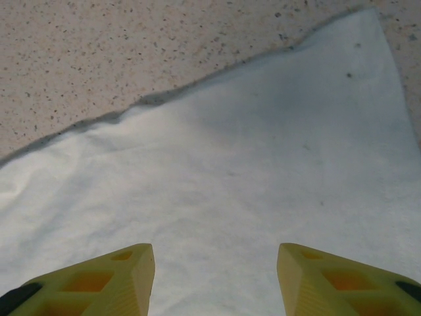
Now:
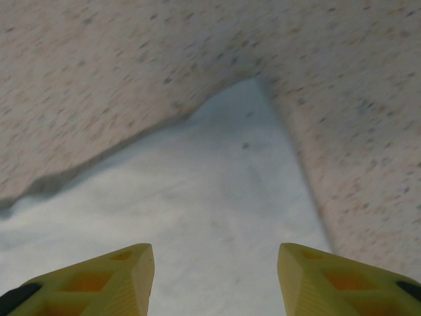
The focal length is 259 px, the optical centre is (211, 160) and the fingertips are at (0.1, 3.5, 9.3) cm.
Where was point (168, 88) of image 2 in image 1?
[276, 22]
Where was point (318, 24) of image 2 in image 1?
out of view
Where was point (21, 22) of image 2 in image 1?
out of view
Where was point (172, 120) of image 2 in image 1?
[277, 50]
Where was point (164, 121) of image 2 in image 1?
[269, 50]
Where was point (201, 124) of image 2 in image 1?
[305, 54]
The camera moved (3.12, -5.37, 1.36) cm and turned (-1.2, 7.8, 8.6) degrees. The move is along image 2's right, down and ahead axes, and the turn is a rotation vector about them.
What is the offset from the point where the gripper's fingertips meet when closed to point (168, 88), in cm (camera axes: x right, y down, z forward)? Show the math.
Same point in image 1: (276, 22)
Lens distortion: small
With the camera's turn undone = (276, 22) rotated by (1.2, -7.8, -8.6) degrees = (219, 12)
Shift in y = 12 - 88 = -76 px
Pixels from centre = 12 - 160 = -148 px
Depth = (focal length · move down - pixels from centre · move ahead) / shift = (259 · (-5.37) - (-148) · 1.36) / (-76) = (-1390.83 - (-201.28)) / (-76) = -1189.55 / (-76) = 15.7 cm
Right of the camera = (x - centre x) · depth / focal length = (168 - 211) · 15.7 / 259 = -2.6 cm
Down from the camera = (y - centre y) · depth / focal length = (88 - 160) · 15.7 / 259 = -4.4 cm
From the fingertips = (right, down, depth) - fingertips = (-2.6, -4.4, 15.7) - (0.1, 3.5, 9.3) = (-2.7, -7.9, 6.4) cm
Between the fingers? no
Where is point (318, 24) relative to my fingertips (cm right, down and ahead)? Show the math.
Same point in image 1: out of view, so can't triangulate
Depth by eye ≈ 13.6 cm
Right of the camera = (x - centre x) · depth / focal length = (318 - 211) · 13.6 / 259 = 5.6 cm
Down from the camera = (y - centre y) · depth / focal length = (24 - 160) · 13.6 / 259 = -7.1 cm
From the fingertips = (right, down, depth) - fingertips = (5.6, -7.1, 13.6) - (0.1, 3.5, 9.3) = (5.5, -10.6, 4.3) cm
Between the fingers? no
